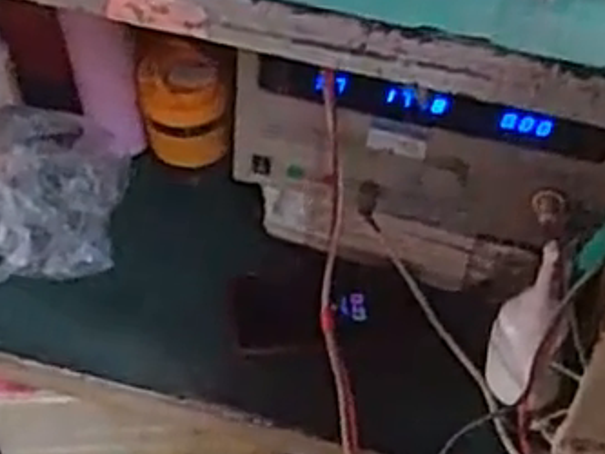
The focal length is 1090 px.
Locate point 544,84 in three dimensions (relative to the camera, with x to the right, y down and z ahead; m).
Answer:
(0.120, -0.071, 0.538)

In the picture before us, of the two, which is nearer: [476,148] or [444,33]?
[444,33]

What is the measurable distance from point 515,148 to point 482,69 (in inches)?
13.59

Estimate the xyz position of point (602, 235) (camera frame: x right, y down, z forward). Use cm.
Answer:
(16.8, 0.5, 60.7)

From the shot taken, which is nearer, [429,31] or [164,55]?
[429,31]

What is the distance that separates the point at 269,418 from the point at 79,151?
0.312m

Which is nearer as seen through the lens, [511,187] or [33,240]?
[511,187]

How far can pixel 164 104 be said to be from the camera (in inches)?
39.01

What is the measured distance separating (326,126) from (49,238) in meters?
0.284

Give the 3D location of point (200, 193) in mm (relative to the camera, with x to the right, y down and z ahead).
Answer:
(-95, -32, 1020)

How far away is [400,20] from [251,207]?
0.499 metres

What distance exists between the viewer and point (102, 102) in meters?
1.015

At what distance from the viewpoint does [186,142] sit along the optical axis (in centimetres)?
101.2

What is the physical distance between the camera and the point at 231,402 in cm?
90.3

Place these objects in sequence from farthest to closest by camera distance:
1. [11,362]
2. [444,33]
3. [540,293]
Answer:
[11,362] > [540,293] > [444,33]

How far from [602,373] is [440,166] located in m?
0.269

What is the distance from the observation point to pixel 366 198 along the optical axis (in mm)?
953

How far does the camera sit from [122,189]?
1.018 metres

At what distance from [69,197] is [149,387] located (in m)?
0.208

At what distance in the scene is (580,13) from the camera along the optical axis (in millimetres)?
533

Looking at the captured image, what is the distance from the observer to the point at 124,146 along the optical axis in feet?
3.437

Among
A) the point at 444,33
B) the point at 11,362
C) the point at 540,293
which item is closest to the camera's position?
the point at 444,33

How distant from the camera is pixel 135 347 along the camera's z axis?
930mm
